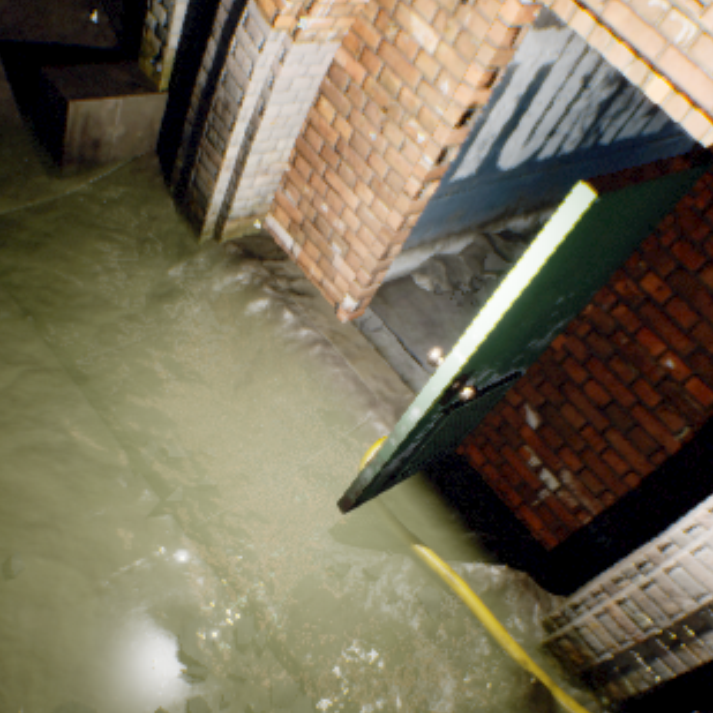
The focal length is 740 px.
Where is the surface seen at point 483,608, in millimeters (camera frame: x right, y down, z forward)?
(703, 1414, 3968)

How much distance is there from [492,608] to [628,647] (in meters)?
0.77

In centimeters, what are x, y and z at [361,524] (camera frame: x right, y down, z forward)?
(2, 101, 425)

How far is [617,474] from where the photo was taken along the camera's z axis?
13.0ft

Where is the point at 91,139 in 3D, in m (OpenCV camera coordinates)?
(-1.71, -1.33, 4.95)

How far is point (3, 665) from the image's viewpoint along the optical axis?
124 inches

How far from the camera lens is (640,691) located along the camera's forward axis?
12.0 ft

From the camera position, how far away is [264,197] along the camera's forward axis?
5.04 meters

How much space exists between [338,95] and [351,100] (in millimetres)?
109

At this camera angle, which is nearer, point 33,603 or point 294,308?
point 33,603

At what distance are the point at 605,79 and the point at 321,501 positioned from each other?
3.68 meters

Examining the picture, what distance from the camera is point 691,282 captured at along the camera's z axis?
11.5ft

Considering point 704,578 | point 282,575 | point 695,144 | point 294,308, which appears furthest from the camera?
point 695,144

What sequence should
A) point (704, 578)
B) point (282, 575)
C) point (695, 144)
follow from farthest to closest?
1. point (695, 144)
2. point (282, 575)
3. point (704, 578)

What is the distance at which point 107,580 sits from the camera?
143 inches

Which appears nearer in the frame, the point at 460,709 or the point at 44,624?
the point at 44,624

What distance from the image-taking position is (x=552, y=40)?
15.9ft

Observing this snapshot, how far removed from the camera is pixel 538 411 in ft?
13.8

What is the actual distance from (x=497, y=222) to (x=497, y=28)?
2681mm

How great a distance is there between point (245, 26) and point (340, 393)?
204cm

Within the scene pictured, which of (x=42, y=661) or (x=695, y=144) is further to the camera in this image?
(x=695, y=144)

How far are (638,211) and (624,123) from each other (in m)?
3.98

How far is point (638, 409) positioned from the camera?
380 cm
